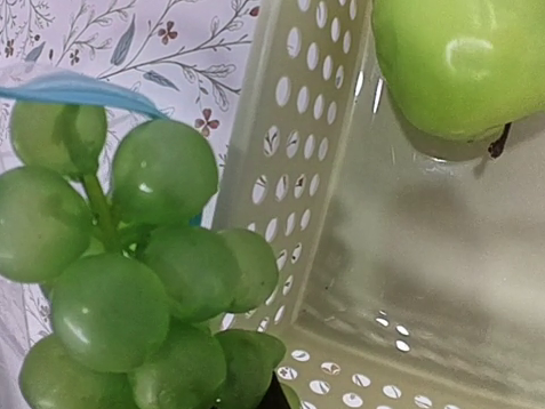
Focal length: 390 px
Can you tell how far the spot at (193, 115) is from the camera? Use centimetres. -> About 20.3 cm from the camera.
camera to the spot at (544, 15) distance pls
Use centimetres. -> About 7.5 cm from the camera.
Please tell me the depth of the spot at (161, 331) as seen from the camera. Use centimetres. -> Maybe 6.3 cm.
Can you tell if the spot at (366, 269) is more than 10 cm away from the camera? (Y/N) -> Y
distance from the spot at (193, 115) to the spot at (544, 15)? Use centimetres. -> Somewhere around 17.1 cm.
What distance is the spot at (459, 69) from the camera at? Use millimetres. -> 89 mm.
